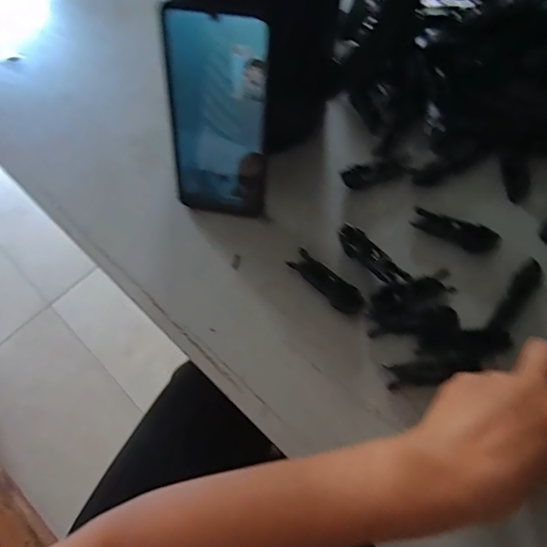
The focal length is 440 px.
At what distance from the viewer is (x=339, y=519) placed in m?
0.24

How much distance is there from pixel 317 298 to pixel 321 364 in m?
0.06

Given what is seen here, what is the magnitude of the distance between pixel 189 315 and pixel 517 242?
0.968ft

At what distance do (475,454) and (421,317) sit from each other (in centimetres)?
13.0

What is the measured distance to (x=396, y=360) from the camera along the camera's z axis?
34.8cm

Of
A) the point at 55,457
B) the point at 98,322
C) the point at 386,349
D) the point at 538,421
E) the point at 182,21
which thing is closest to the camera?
the point at 538,421

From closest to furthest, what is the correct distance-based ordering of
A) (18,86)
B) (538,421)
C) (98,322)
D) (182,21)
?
(538,421), (182,21), (18,86), (98,322)

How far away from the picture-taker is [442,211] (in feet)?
1.33

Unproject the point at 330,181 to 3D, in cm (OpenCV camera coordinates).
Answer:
(5.4, -8.7, 41.8)

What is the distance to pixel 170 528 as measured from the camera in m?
0.23

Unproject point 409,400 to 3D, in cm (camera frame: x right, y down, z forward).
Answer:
(10.3, 9.6, 33.6)

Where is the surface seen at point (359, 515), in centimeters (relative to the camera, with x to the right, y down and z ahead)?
(4.7, 13.2, 24.5)

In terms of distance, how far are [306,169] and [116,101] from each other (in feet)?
1.14

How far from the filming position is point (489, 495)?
239 millimetres

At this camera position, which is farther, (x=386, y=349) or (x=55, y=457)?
(x=55, y=457)

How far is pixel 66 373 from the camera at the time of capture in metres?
0.92

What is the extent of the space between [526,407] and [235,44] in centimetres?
29.5

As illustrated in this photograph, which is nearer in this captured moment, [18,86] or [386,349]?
[386,349]

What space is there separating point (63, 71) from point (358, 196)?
1.388 feet

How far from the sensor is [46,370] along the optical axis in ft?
2.99

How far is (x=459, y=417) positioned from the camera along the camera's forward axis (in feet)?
0.88

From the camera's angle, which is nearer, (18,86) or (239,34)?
(239,34)
